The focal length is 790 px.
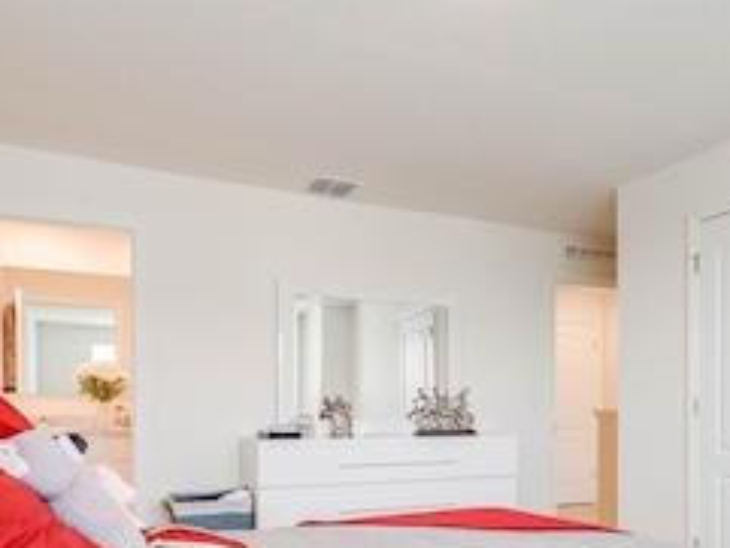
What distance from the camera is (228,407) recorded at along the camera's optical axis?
465 centimetres

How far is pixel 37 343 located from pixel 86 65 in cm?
290

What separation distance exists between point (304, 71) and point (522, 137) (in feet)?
3.41

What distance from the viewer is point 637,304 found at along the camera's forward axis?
4139 mm

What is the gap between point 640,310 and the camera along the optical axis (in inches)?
162

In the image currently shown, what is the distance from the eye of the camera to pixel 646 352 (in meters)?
4.02

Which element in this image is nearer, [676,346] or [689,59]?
[689,59]

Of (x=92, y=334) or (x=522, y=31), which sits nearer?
(x=522, y=31)

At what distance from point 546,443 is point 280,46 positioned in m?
3.05

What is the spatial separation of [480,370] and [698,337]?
171cm

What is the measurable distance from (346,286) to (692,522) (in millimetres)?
2446

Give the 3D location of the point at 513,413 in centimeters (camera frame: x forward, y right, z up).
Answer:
(508, 97, -91)

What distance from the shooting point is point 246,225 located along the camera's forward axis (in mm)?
4819

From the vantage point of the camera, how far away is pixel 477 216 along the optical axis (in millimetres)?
5150

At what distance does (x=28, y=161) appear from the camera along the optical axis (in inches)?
177

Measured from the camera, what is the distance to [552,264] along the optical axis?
5.36 metres

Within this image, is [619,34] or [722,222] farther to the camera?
[722,222]

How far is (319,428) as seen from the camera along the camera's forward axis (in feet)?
15.6

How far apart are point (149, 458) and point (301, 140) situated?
1.84 metres

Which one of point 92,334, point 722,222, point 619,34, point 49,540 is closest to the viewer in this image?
point 49,540

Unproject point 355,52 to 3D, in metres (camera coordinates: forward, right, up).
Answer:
(3.10, 0.02, 0.75)

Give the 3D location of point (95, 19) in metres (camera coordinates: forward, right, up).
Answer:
(3.06, -0.79, 0.77)

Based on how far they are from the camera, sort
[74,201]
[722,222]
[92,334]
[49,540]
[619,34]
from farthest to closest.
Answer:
1. [92,334]
2. [74,201]
3. [722,222]
4. [619,34]
5. [49,540]
